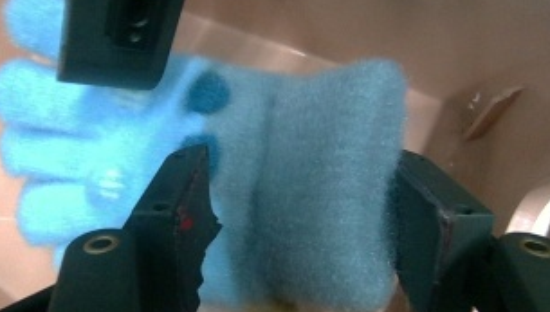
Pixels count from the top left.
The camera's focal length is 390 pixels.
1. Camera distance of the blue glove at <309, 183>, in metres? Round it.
Approx. 0.09 m.
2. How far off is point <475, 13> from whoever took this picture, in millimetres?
Approx. 127 mm.
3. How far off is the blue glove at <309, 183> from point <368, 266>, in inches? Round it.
Approx. 1 in.
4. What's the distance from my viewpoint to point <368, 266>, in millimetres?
Approx. 85 mm.
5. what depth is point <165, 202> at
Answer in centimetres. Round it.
Approx. 7 cm.
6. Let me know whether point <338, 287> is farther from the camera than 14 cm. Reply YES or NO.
NO.
